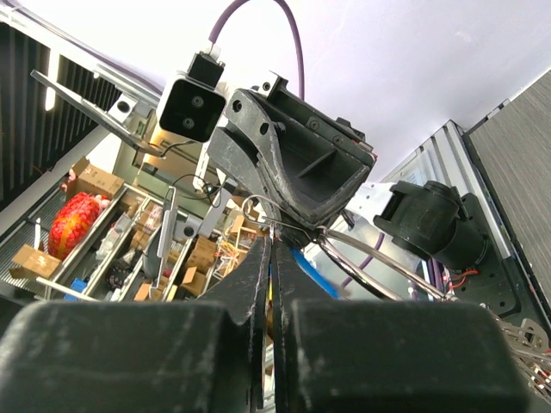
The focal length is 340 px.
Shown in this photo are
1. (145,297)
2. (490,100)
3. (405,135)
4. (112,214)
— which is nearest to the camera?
(490,100)

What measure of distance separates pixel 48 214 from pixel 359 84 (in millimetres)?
3982

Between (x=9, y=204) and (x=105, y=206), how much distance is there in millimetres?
925

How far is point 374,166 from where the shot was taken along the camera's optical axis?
2.547ft

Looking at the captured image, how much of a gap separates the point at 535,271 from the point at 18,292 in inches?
158.12

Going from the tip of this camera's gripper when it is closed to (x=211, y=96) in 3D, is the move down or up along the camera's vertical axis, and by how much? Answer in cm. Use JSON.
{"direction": "up", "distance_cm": 9.9}

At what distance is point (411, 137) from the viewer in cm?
70.2

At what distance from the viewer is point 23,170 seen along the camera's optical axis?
356.6 cm

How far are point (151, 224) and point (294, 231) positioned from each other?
3.929 m

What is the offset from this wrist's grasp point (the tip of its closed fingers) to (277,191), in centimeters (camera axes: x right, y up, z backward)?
(0.3, 2.5, -2.1)

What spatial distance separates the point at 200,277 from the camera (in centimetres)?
381.8

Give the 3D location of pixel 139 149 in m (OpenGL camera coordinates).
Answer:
(-0.252, 0.105, -0.617)

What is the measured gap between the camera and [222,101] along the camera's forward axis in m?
0.254

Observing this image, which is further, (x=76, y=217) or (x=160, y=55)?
(x=76, y=217)

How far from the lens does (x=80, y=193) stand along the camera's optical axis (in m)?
3.831

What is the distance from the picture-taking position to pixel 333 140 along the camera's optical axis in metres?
0.212

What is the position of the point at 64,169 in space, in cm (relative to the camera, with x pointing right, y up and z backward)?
(-244.9, 41.8, -384.7)

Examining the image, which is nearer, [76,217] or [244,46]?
[244,46]

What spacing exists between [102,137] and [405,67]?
4395mm

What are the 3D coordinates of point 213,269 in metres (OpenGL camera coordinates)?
(-0.731, -0.730, -3.870)

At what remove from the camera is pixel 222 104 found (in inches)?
10.06

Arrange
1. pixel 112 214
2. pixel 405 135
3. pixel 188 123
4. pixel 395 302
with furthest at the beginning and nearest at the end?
pixel 112 214 > pixel 405 135 > pixel 188 123 > pixel 395 302

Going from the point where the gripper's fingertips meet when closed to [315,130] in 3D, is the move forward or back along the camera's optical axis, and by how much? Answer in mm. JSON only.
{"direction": "forward", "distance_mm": 69}

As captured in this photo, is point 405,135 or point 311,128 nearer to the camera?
point 311,128

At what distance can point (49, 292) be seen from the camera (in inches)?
124.62

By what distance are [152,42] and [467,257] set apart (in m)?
0.650

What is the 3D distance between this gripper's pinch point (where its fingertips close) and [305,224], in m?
0.019
